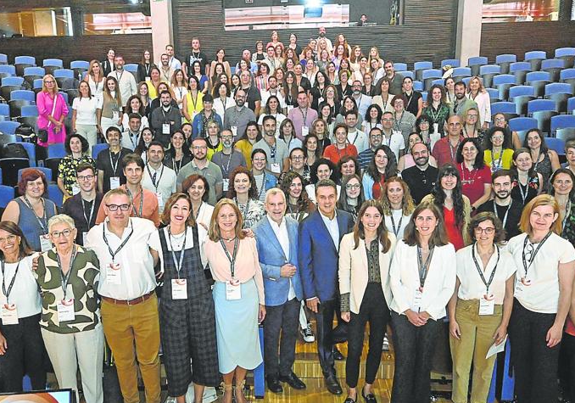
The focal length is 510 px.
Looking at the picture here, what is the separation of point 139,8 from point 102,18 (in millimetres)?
1039

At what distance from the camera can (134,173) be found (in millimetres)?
3718

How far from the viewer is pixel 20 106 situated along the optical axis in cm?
836

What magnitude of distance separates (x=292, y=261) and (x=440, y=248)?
933 millimetres

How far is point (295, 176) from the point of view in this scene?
12.2 ft

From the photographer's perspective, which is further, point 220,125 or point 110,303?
point 220,125

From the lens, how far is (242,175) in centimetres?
364

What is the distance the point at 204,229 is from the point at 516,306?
1922mm

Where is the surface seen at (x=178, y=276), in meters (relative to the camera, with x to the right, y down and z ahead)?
(-0.65, 0.44, 2.92)

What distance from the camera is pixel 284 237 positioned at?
329cm

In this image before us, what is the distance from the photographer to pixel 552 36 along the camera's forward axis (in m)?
13.0

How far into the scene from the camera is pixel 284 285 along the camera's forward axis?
323cm

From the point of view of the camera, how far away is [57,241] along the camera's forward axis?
274 cm

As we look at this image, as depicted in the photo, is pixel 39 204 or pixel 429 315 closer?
pixel 429 315

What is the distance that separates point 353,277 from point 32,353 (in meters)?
2.00

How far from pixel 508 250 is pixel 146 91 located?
19.6ft

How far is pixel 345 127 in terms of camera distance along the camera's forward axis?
509cm

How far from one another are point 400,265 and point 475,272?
0.43 metres

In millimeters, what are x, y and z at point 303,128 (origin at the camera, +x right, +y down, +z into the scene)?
(177, -863, 6335)

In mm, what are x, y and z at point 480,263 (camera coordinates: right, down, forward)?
(1114, 369, 2984)

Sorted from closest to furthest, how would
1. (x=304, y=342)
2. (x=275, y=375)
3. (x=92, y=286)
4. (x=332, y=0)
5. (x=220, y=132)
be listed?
(x=92, y=286), (x=275, y=375), (x=304, y=342), (x=220, y=132), (x=332, y=0)

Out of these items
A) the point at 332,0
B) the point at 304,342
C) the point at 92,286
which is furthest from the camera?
the point at 332,0

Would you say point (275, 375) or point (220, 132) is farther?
point (220, 132)
